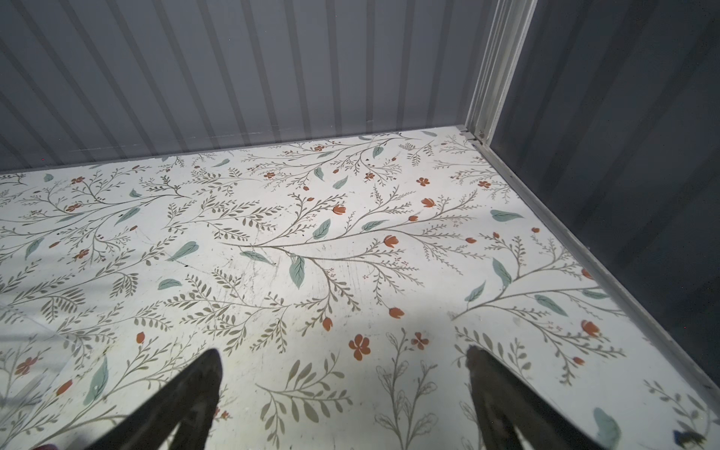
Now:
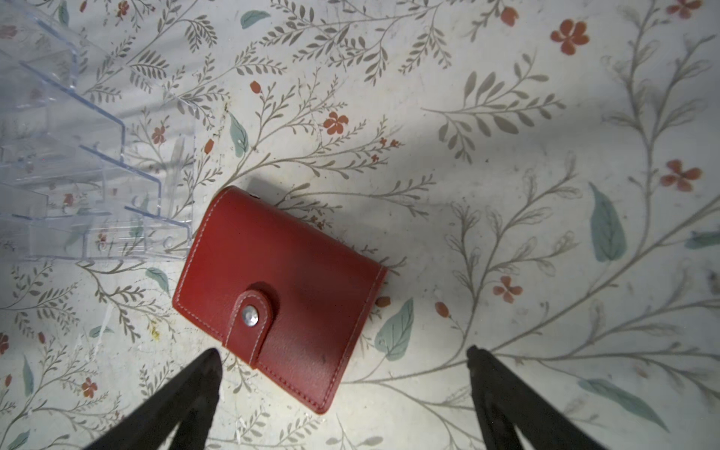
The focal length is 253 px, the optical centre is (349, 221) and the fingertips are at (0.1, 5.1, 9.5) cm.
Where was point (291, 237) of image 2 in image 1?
out of view
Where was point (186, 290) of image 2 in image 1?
out of view
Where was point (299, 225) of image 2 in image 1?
out of view
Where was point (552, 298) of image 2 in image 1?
out of view
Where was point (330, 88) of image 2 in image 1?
[196, 351]
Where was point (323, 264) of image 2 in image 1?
out of view
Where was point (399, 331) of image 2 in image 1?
out of view
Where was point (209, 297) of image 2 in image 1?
out of view
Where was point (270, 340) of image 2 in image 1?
out of view
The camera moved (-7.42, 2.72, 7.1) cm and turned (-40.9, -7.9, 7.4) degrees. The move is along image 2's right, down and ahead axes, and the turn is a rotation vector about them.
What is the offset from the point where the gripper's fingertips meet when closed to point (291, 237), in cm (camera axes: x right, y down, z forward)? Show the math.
Same point in image 1: out of view, so can't triangulate
Depth by eye ≈ 12.9 cm
Right of the camera = (x − centre x) × depth ÷ focal length = (291 − 349) × 12.9 ÷ 253 = -3.0 cm
Down from the camera = (y − centre y) × depth ÷ focal length = (237 − 221) × 12.9 ÷ 253 = 0.8 cm
Offset = (right, down, depth) − fingertips = (-3.0, 0.8, 12.9) − (0.1, 5.1, 9.5) = (-3.1, -4.3, 3.4) cm
Between the fingers? no
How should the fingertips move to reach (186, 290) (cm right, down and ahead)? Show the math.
Same point in image 1: out of view, so can't triangulate
Depth by eye ≈ 13.6 cm
Right of the camera ≈ -8.7 cm
Down from the camera ≈ 3.5 cm
Offset = (right, down, depth) − fingertips = (-8.7, 3.5, 13.6) − (0.1, 5.1, 9.5) = (-8.8, -1.6, 4.1) cm
Between the fingers? no
